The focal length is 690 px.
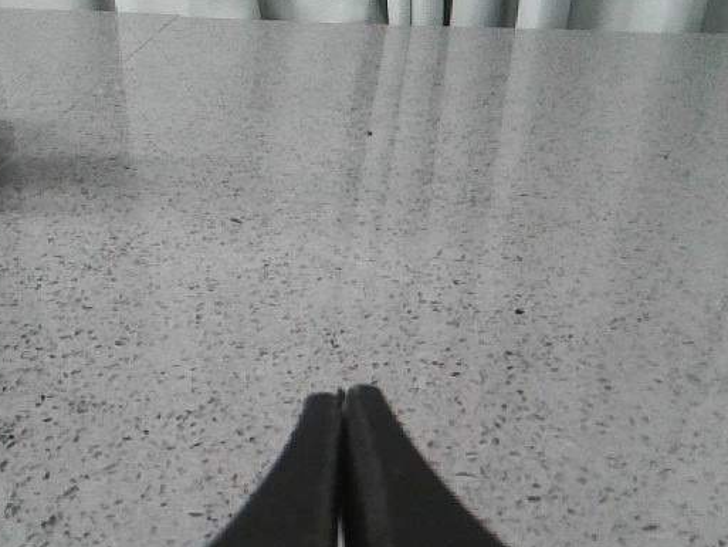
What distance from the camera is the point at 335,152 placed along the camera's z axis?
367mm

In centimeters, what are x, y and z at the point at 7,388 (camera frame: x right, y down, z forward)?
(-10.8, 3.5, 21.0)

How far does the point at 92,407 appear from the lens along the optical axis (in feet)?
0.68

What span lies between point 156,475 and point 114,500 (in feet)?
0.04

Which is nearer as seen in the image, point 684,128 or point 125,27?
point 684,128

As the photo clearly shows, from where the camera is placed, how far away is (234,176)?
0.34 meters

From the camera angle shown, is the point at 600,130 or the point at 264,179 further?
the point at 600,130

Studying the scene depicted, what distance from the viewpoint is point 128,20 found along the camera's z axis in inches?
22.80

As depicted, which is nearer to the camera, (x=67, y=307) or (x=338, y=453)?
(x=338, y=453)

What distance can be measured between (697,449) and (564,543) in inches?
2.17

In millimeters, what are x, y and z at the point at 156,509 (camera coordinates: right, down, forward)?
(-52, 59, 177)

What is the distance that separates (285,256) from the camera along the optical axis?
0.914 ft

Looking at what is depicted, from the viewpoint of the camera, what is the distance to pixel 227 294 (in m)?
0.26

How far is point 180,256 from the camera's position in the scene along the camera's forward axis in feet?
0.91

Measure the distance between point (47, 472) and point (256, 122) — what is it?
10.10 inches

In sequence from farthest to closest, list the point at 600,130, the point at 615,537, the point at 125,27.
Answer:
the point at 125,27 > the point at 600,130 > the point at 615,537

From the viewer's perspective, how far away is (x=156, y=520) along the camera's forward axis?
0.17 m

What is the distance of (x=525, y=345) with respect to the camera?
0.24 metres

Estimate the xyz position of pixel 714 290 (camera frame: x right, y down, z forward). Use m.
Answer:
(0.132, 0.006, 0.268)

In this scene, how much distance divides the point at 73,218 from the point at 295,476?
248mm

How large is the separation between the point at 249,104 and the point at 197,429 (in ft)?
0.89

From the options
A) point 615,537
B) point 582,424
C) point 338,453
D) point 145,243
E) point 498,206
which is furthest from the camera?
point 498,206

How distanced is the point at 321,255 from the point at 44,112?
22.6 cm
